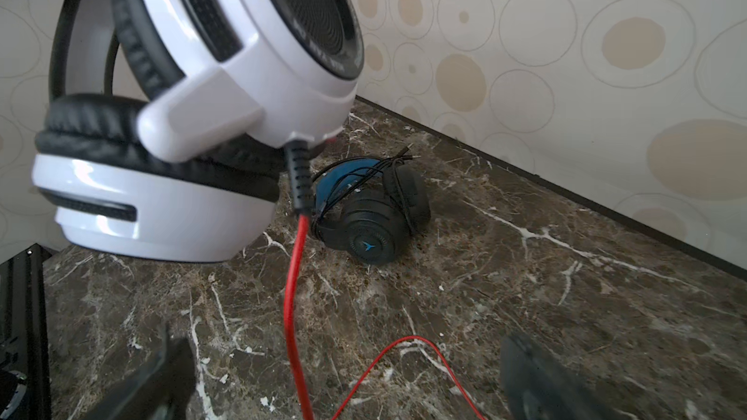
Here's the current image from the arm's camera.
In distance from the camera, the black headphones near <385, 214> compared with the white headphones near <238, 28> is farther.
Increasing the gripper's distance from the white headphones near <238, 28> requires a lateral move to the right.
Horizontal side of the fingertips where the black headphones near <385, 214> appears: right
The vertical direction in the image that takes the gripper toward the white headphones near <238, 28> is up.
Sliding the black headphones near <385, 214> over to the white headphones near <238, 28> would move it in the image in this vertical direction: up.
